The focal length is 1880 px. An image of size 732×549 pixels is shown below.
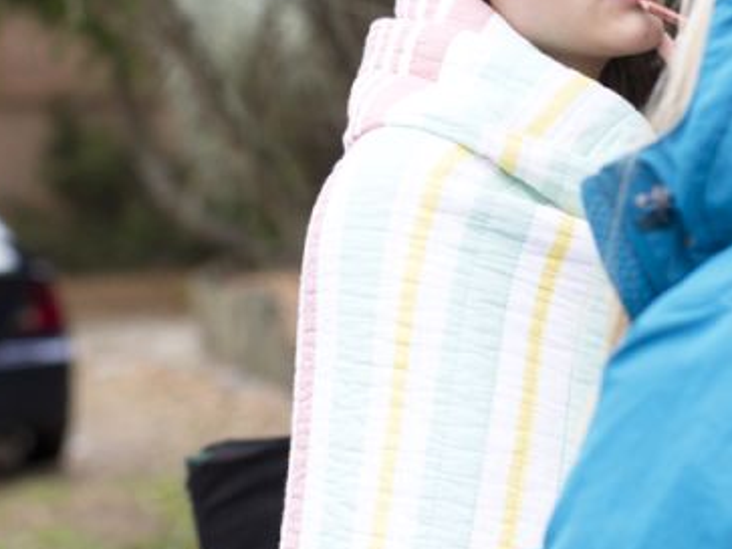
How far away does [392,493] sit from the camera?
1.76 m

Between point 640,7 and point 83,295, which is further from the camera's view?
point 83,295

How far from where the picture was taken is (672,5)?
318 centimetres

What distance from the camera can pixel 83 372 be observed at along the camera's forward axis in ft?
47.1

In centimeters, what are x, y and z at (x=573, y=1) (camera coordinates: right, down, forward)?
(22, -28, 195)

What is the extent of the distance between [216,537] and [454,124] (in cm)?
79

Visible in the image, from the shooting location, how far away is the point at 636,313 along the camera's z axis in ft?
4.94

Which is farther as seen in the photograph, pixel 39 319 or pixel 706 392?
pixel 39 319

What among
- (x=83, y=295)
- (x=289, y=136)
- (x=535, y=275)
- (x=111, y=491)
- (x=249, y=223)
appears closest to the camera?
(x=535, y=275)

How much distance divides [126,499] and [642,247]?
7.85m

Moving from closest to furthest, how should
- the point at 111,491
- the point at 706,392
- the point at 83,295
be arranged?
the point at 706,392 → the point at 111,491 → the point at 83,295

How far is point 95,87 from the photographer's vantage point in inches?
933

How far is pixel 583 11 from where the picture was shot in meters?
1.95

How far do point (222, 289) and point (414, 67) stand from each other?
1238 cm

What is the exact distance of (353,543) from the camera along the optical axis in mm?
1773

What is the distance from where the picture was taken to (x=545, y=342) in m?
1.76

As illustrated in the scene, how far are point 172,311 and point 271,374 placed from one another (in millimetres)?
6219

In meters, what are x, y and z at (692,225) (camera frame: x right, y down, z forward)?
(0.24, -0.04, 1.40)

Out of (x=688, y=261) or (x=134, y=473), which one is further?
(x=134, y=473)

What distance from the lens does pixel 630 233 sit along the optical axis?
4.72 feet

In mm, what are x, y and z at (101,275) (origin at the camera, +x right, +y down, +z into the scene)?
(-2946, 10, 20995)

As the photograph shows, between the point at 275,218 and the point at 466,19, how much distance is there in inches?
118

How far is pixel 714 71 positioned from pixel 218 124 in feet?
10.9
